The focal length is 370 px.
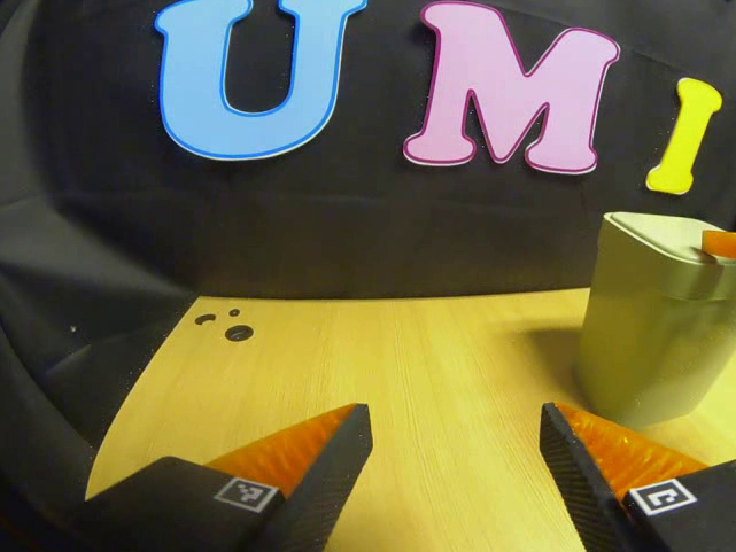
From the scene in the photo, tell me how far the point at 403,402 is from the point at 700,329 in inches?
15.32

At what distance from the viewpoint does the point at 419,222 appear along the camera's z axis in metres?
0.612

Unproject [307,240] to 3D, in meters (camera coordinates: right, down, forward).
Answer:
(-0.107, -0.068, 0.632)

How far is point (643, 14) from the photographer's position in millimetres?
347

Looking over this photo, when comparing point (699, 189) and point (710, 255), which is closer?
point (710, 255)

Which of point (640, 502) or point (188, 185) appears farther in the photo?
point (188, 185)

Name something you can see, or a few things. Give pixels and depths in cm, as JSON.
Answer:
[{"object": "bench", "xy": [427, 363], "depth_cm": 55.3}, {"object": "bin", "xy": [663, 328], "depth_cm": 28.8}]

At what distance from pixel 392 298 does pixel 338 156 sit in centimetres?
34.6

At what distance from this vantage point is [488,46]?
0.417 metres

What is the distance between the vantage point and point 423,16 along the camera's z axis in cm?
39.3

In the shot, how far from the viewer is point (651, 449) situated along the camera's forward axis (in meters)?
0.082

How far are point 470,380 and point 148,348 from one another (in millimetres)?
587

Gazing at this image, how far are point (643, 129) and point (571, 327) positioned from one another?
18.06 inches

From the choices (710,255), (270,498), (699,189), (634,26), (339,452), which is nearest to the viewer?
(270,498)

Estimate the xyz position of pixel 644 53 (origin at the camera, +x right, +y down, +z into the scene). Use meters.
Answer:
(0.463, -0.451, 0.394)

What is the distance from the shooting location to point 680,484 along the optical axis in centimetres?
5.3

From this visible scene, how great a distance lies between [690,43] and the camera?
0.355m

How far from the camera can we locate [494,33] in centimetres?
40.4
